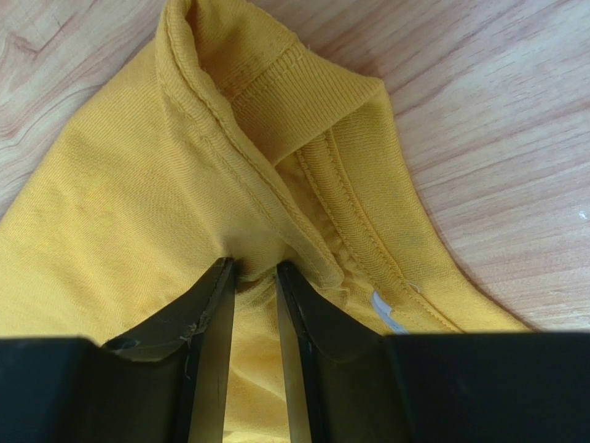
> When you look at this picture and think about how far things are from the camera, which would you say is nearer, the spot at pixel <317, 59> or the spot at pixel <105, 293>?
The spot at pixel <317, 59>
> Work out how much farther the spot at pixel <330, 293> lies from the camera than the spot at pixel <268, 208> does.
20mm
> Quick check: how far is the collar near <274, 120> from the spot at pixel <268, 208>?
26mm
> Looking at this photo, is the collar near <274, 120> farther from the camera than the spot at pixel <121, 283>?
No
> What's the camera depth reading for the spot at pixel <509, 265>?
129mm
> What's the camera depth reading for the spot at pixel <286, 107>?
101mm
